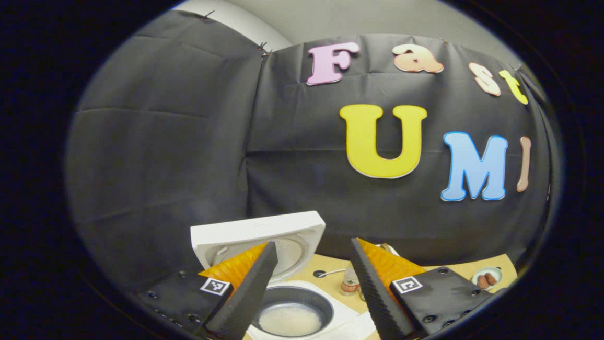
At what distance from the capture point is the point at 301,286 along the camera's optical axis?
0.34 m

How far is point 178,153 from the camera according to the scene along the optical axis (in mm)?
541

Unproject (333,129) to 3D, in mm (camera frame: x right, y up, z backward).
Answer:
(128, 187, -658)

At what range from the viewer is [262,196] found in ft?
2.66

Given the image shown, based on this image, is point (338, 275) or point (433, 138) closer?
point (433, 138)

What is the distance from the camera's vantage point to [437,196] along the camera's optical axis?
0.49 m

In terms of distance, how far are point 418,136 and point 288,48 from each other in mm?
911

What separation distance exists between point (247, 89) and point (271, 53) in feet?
1.15

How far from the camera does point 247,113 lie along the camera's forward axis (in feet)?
2.69

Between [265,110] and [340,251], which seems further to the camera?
[265,110]

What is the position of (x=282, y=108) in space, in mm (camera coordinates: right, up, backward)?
(-97, 343, -766)

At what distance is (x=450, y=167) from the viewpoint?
0.46 meters

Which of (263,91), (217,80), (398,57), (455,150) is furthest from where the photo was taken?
(263,91)

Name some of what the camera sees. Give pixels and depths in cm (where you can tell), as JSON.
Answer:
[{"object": "small dish", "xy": [486, 278]}, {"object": "wooden table", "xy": [463, 268]}, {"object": "white lid", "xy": [258, 235]}, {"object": "small bottle", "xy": [349, 283], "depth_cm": 39.9}, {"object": "dark inner pot", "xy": [292, 301]}]

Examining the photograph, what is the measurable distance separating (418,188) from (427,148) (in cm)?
17.9

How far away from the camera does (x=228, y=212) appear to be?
2.387ft

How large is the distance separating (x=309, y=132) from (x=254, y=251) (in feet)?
2.10

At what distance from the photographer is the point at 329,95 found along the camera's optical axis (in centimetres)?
66.5
